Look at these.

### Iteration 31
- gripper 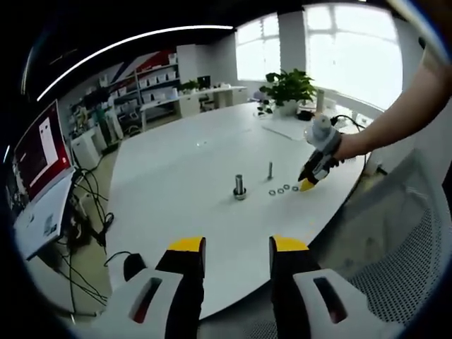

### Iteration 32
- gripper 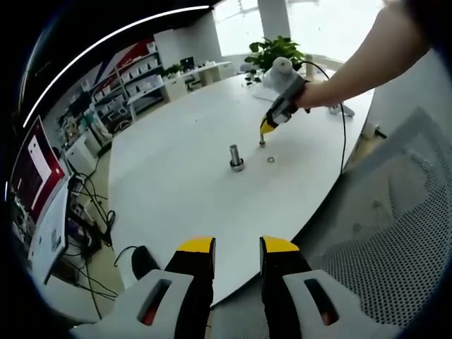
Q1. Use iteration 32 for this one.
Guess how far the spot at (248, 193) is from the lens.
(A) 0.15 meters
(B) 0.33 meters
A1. (B)

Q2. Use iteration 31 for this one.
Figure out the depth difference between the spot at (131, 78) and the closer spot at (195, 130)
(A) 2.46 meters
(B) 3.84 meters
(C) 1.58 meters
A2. (A)

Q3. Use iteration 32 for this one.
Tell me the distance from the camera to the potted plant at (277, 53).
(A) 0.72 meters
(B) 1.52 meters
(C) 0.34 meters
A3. (A)

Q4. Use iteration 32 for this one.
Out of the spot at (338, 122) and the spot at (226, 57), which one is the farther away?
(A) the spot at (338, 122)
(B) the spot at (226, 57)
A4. (B)

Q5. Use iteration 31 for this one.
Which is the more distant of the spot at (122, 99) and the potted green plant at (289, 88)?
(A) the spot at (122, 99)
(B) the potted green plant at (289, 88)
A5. (A)

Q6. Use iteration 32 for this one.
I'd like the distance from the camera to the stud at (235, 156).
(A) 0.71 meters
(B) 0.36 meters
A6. (B)

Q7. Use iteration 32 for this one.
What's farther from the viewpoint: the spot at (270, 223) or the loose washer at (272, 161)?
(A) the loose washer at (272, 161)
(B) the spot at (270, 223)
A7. (A)

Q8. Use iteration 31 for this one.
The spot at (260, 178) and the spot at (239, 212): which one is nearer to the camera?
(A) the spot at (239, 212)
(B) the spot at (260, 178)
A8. (A)

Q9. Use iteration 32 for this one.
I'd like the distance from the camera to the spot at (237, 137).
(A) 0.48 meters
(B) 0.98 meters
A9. (A)

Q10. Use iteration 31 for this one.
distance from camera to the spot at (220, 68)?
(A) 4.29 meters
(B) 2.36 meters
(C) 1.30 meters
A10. (A)

